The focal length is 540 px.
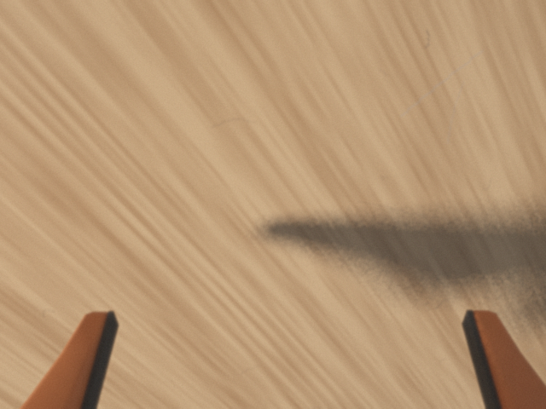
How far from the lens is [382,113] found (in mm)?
124

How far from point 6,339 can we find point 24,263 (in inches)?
0.91

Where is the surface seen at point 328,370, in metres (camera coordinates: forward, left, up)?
(0.160, -0.016, -0.049)

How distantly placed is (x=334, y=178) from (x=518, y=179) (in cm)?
5.0

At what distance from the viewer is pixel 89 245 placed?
12.7 cm

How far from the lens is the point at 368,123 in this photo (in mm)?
125

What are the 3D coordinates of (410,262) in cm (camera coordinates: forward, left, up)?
(14.7, -3.7, -1.6)

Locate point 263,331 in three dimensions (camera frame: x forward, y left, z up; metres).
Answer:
(0.149, 0.003, -0.035)

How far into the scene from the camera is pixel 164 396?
15.3cm

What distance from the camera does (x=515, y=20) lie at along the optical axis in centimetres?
12.0

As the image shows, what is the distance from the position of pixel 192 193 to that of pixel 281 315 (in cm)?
4.4

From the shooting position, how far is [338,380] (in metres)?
0.163

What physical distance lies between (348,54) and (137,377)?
3.94 inches

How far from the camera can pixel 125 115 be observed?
0.114 m

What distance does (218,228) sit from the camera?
131 millimetres

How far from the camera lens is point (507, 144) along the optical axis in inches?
5.29

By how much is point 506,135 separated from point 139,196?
3.52 inches
